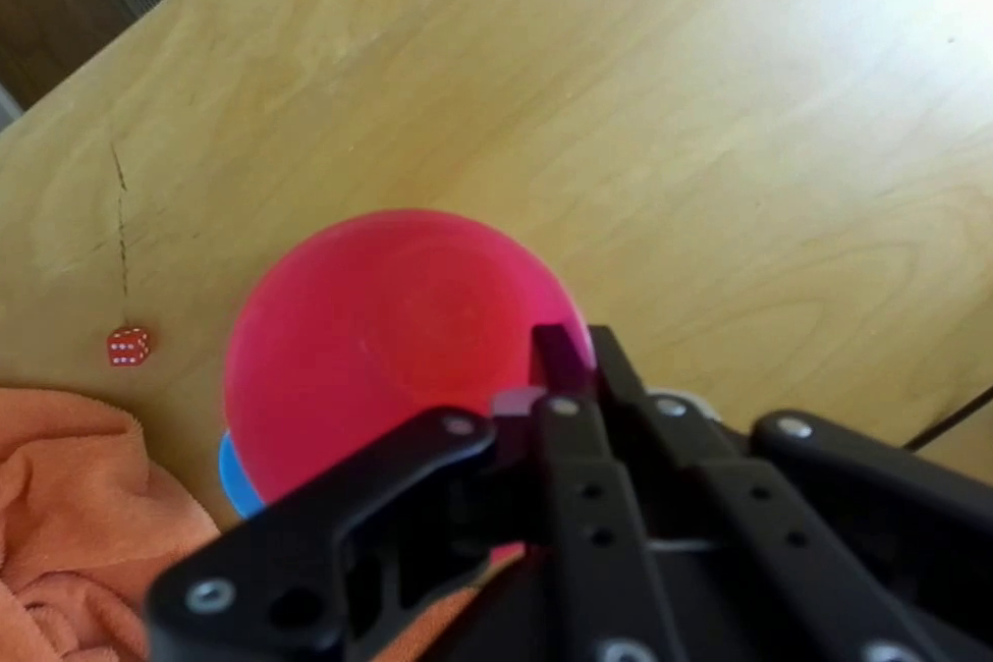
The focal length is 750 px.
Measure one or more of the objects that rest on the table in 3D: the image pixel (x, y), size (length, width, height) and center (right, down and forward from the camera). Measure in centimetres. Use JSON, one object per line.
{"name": "red die", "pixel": [127, 346], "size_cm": [1.6, 1.6, 1.6], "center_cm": [-18.1, 0.6, 36.0]}

